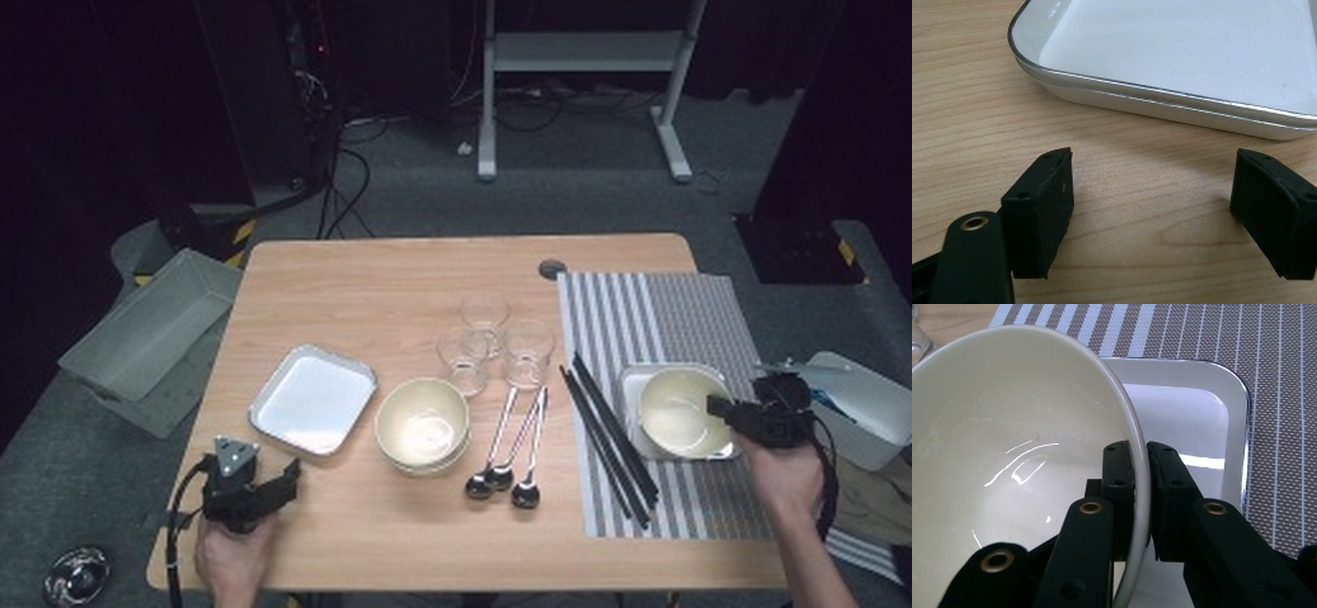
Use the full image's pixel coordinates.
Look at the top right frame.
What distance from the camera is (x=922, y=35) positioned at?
162mm

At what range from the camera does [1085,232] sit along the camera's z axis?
4.04 inches

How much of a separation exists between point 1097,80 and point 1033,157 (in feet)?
0.142

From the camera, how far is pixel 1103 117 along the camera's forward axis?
0.129 m

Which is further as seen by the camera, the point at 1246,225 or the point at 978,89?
the point at 978,89

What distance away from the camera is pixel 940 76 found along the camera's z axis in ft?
0.478

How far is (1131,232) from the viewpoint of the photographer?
0.102 m

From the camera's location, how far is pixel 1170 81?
0.134 m

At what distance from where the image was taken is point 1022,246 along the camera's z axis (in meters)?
0.068

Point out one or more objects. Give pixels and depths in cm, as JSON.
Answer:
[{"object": "empty metal tray", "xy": [1187, 100], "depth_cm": 10.1}]

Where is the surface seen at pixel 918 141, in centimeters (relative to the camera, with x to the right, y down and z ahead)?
(-8.7, -0.5, 12.6)

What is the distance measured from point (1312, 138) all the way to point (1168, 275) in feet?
0.295

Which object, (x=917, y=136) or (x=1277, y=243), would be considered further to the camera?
(x=917, y=136)

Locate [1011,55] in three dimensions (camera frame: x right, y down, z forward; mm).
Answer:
(-56, -53, 152)

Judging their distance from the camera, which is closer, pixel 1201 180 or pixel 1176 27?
pixel 1201 180

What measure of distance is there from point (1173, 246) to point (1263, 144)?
0.203ft

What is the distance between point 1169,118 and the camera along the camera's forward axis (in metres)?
0.117

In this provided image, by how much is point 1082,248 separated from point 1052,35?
0.113 metres
